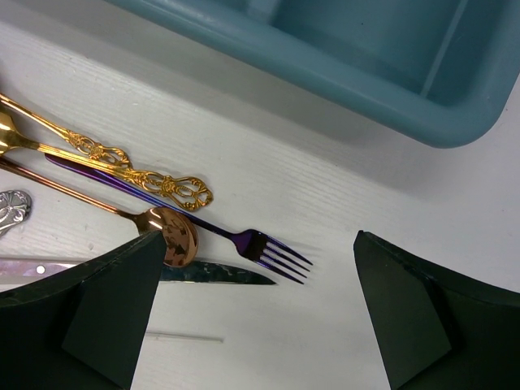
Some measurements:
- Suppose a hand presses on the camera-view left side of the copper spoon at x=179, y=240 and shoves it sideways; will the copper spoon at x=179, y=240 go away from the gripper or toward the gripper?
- toward the gripper
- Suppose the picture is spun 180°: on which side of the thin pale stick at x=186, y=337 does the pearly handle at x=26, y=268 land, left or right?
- right
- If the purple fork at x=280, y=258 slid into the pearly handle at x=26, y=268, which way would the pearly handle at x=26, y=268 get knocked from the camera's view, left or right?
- left
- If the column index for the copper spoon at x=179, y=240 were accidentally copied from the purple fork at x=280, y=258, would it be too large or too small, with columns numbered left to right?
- too large
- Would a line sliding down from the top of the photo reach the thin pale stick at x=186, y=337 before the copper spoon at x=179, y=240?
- no
